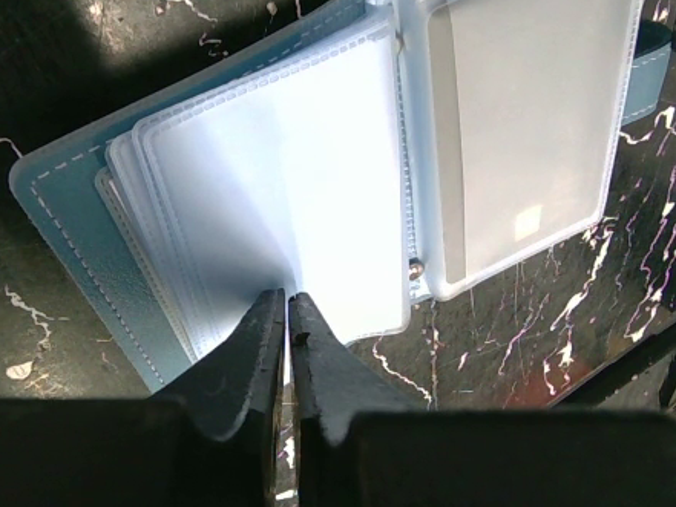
Question: please estimate depth for point column 212, row 183
Tell me briefly.
Answer: About 11.6 centimeters.

Question: What depth does the camera see point column 525, row 356 at? Tell me briefly.
Answer: 27.0 centimeters, roughly.

Question: Relative to the camera, is point column 488, row 353 farther off than point column 115, row 261? Write 1 for yes and 0 for no.
Answer: 1

Question: i need the depth for point column 32, row 282
Tell me briefly.
Answer: I'd say 11.6 centimeters.

Question: is the camera less than 19 centimeters away from point column 650, row 374
Write 1 for yes and 0 for no.
Answer: 0

Question: Depth of point column 259, row 241 from the viewer? Tell me briefly.
Answer: The depth is 13.2 centimeters.

Question: How far is point column 259, row 241 away from point column 32, row 282? Tell me briefly.
Answer: Close to 4.8 centimeters.

